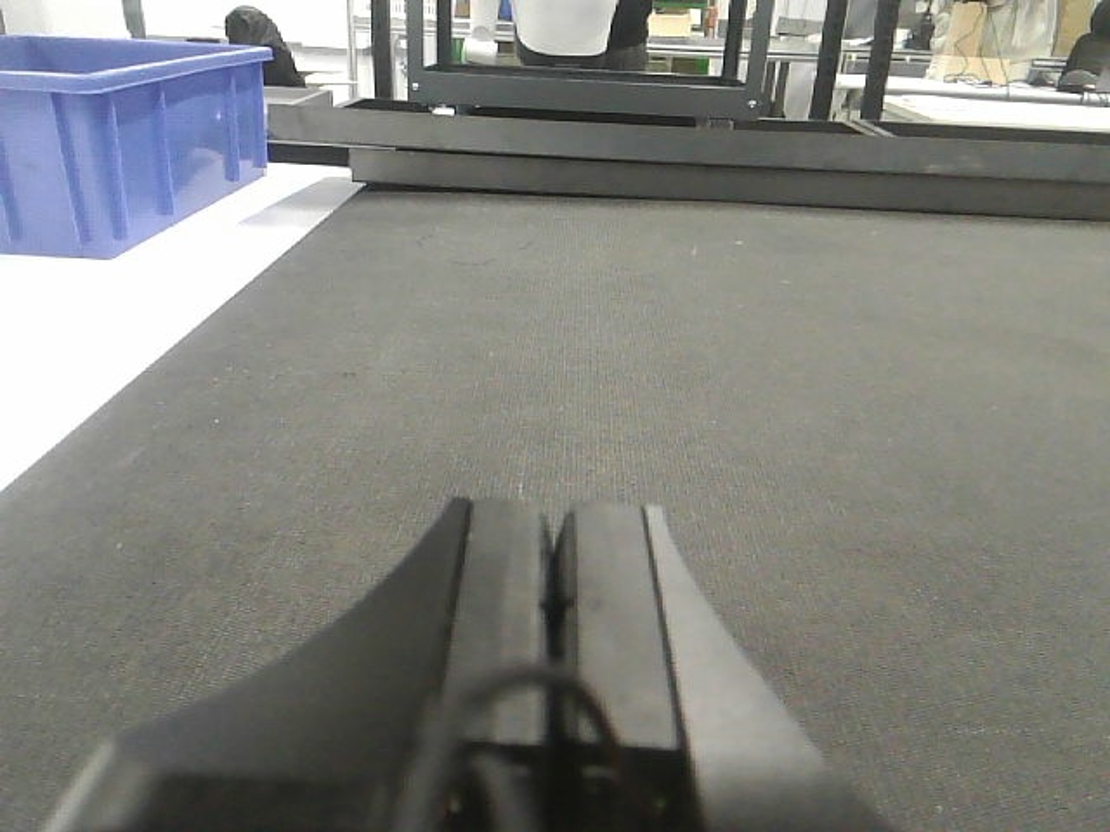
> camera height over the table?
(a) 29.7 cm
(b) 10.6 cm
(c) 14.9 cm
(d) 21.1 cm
d
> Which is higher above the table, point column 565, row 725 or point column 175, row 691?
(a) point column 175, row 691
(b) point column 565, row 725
b
